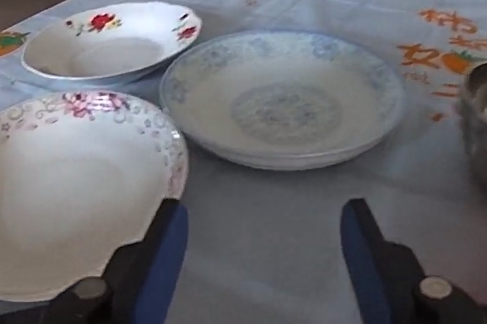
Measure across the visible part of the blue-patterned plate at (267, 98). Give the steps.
Actual size ~ 17.0 cm
Opposite edges: (161, 100), (404, 100)
Apparent size = 404 - 161 = 243 px
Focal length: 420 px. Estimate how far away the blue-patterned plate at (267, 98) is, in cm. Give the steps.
Distance = focal length * actual size / apparent size = 420 * 17.0 / 243 = 29.4 cm
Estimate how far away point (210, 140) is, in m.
0.247
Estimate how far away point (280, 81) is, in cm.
34.7
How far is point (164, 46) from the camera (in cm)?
40.4
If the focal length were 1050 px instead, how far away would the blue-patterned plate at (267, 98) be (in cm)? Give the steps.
Distance = focal length * actual size / apparent size = 1050 * 17.0 / 243 = 73.5 cm
